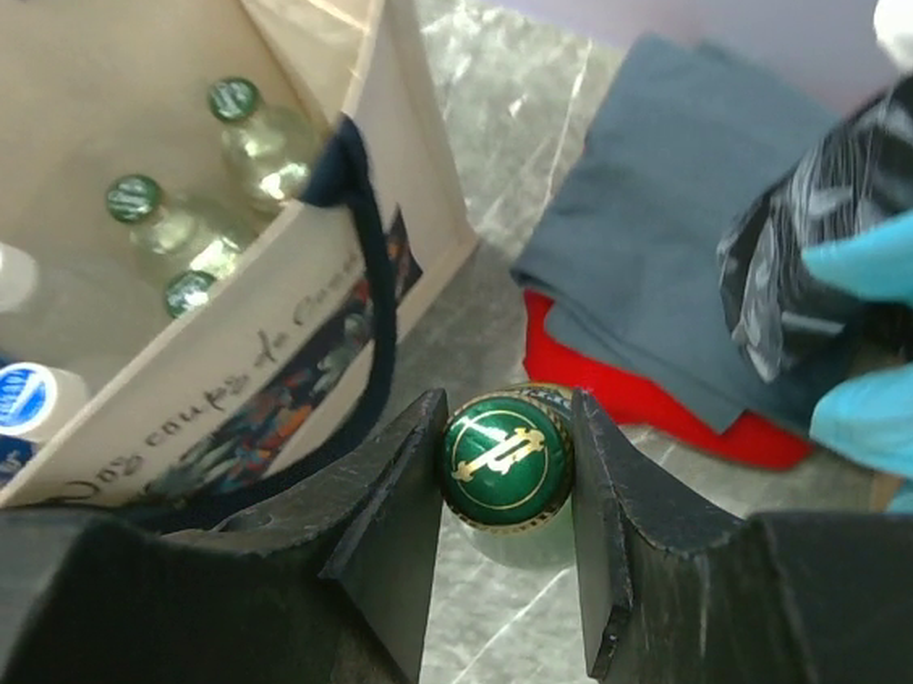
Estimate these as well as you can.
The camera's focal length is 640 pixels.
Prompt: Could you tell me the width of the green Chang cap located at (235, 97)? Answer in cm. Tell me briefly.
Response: Something like 3cm.

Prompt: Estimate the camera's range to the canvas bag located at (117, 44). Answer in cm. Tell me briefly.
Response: It's roughly 32cm from the lens.

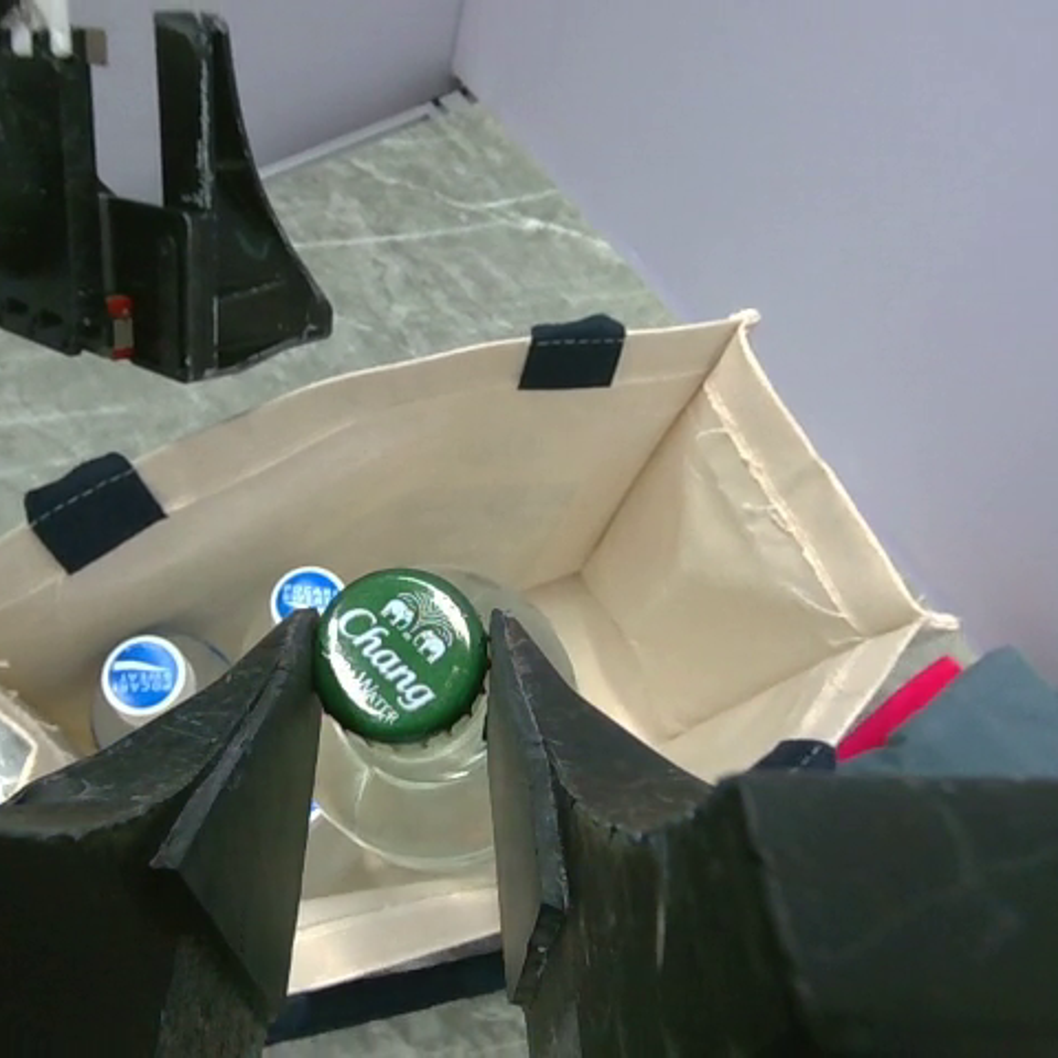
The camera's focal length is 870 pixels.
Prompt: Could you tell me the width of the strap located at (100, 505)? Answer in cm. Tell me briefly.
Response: Something like 4cm.

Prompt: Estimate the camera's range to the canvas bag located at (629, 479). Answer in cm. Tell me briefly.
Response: It's roughly 44cm from the lens.

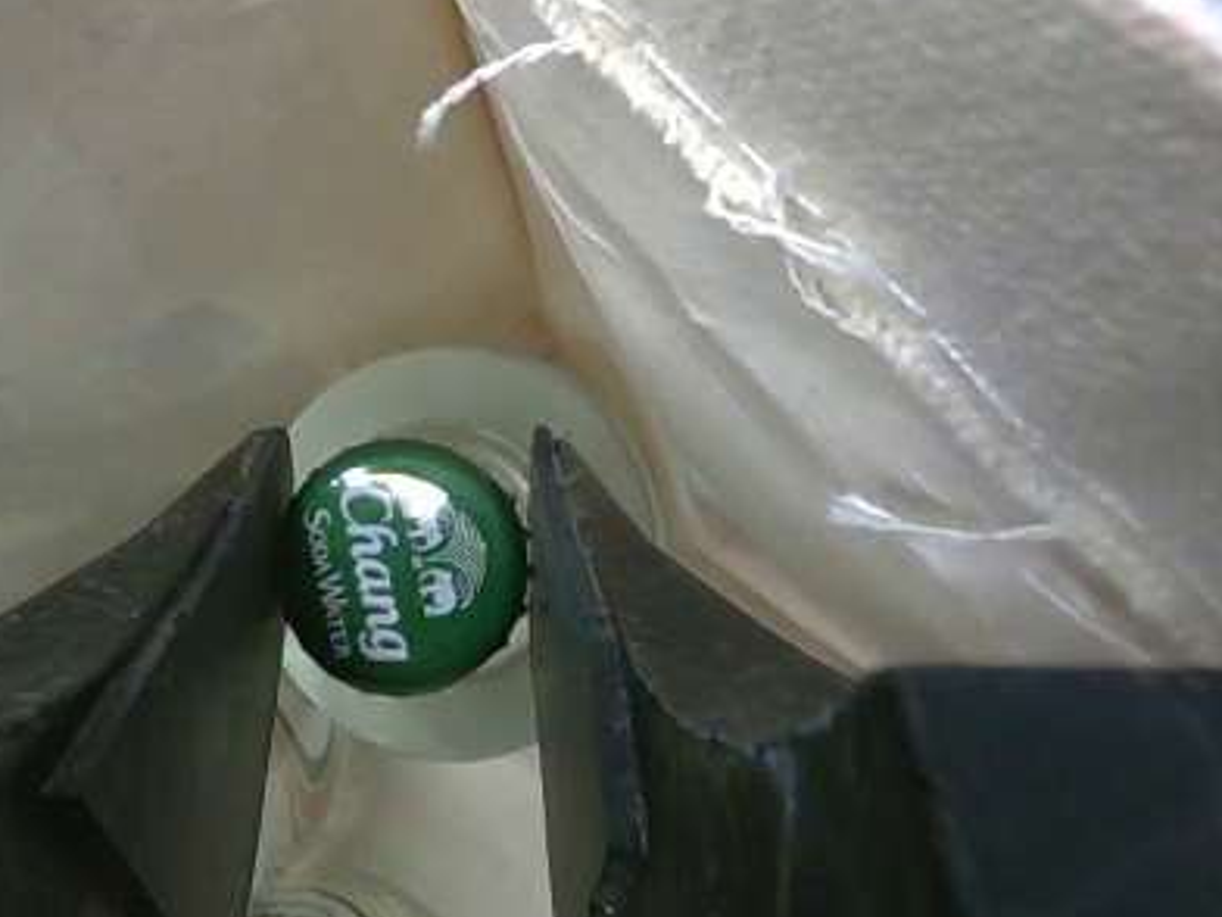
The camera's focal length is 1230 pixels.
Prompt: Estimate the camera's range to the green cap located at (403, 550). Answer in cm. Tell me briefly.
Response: It's roughly 13cm from the lens.

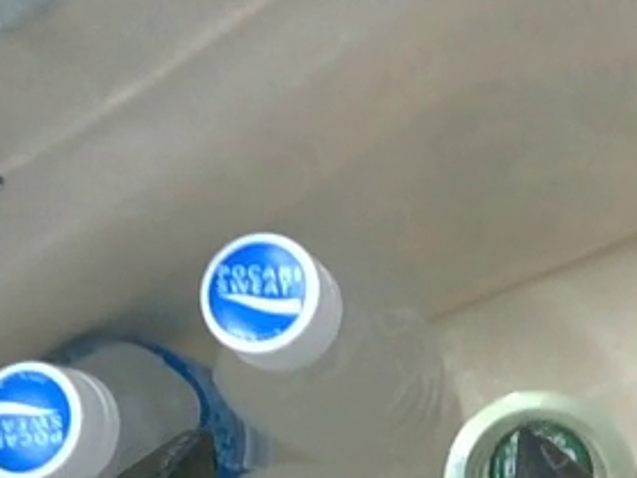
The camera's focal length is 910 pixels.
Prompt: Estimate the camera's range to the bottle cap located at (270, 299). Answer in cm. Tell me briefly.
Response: It's roughly 21cm from the lens.

